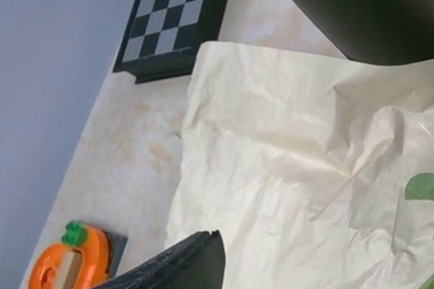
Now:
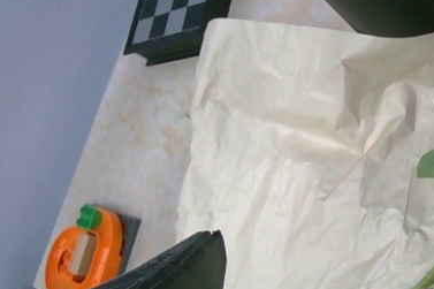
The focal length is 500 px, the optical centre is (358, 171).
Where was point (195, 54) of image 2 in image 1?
[185, 74]
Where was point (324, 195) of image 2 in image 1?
[313, 215]
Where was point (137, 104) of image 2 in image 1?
[125, 121]
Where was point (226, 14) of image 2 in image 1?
[217, 35]
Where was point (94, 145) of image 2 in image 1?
[81, 162]
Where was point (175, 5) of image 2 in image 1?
[166, 25]
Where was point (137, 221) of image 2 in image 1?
[124, 239]
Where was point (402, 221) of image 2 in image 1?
[390, 242]
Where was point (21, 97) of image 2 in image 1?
[7, 112]
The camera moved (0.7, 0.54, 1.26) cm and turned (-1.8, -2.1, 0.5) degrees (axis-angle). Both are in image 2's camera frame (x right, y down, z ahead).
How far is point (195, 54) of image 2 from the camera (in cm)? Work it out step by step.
Match in image 1: (185, 74)
Lens distortion: small
Corrected for the turn = (185, 74) rotated by (1.8, 2.1, -0.5) degrees = (203, 60)
Disparity in x = 203 - 195 = 8 px, too small to triangulate
Depth by eye ≈ 66.3 cm
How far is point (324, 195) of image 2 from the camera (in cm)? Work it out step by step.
Match in image 1: (313, 215)
Lens distortion: small
Corrected for the turn = (313, 215) rotated by (1.8, 2.1, -0.5) degrees = (332, 199)
Disparity in x = 332 - 324 = 8 px, too small to triangulate
Depth by eye ≈ 45.2 cm
